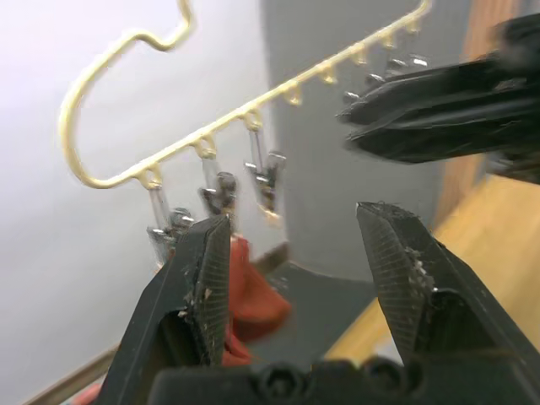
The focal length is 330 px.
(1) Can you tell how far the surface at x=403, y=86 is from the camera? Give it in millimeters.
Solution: Somewhere near 138 mm.
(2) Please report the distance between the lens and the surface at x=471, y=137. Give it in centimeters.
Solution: Estimated at 12.1 cm.
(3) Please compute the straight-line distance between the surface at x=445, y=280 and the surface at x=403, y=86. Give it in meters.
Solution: It comes to 0.098 m.
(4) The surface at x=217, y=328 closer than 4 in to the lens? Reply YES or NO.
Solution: YES.
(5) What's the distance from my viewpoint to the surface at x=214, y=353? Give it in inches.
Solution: Depth: 2.9 in.
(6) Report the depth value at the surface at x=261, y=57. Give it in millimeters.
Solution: 996 mm.
